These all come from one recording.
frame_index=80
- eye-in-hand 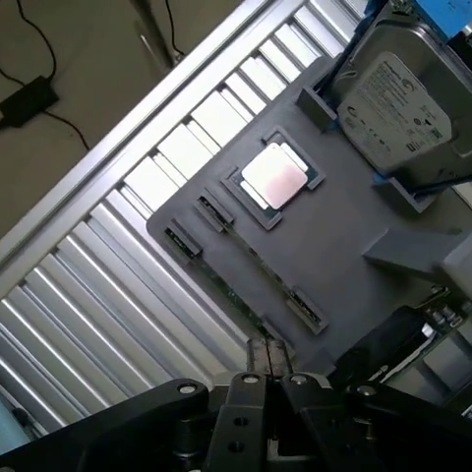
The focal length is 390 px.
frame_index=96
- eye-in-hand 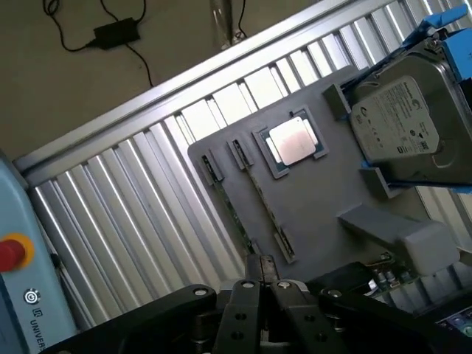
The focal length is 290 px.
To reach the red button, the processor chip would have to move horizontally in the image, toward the left.
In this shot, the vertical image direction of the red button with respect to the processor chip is down.
